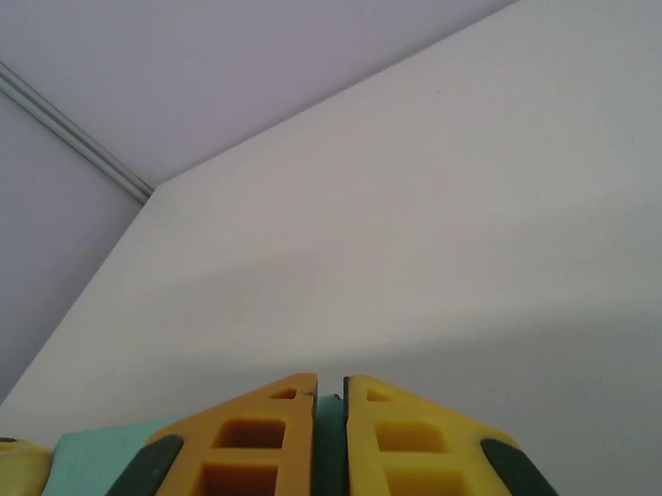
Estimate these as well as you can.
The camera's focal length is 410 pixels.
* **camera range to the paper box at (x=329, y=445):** 75 mm
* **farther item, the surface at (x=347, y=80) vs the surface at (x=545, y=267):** the surface at (x=347, y=80)
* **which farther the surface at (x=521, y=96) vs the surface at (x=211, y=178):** the surface at (x=211, y=178)
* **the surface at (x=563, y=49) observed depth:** 307 mm
